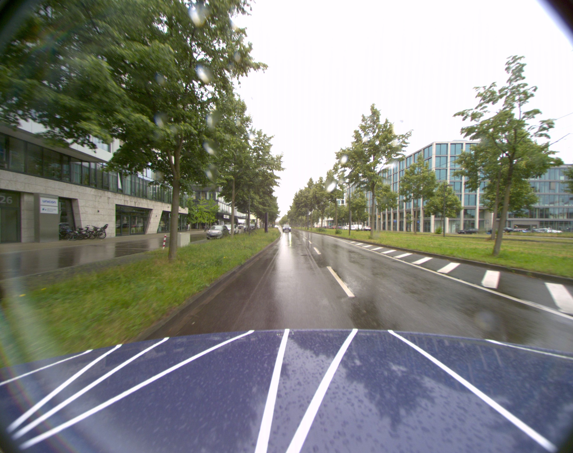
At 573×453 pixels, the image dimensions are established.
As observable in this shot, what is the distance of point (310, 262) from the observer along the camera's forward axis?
8.55 meters

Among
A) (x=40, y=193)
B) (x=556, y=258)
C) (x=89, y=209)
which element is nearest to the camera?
(x=556, y=258)

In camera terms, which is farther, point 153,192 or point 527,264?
point 153,192

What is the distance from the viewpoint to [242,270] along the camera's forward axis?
7.17 metres

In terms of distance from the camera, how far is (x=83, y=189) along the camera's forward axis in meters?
17.4

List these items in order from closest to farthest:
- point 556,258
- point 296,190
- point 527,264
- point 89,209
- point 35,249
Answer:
1. point 527,264
2. point 556,258
3. point 35,249
4. point 89,209
5. point 296,190

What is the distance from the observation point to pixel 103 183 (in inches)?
774

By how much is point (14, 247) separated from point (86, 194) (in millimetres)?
7197

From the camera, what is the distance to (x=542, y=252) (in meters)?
10.0

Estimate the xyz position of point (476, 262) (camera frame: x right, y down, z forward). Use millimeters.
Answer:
(6670, 1185, 7101)

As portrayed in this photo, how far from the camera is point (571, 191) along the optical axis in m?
20.6

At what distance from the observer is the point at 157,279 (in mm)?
4776

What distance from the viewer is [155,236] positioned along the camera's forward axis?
23576 millimetres

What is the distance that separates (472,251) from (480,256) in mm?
2171

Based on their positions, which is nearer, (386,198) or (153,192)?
(153,192)

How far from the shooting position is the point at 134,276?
521 cm

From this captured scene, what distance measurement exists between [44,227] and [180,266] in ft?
48.7

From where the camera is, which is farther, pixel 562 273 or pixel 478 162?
pixel 478 162

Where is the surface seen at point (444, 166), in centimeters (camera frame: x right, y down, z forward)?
(4271, -1689, 5483)

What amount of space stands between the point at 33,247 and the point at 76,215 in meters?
5.93

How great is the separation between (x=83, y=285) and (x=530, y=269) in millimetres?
11926

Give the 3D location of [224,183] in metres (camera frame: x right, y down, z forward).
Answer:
(-4.65, -3.34, 14.82)

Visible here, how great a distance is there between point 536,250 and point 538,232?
3395 cm
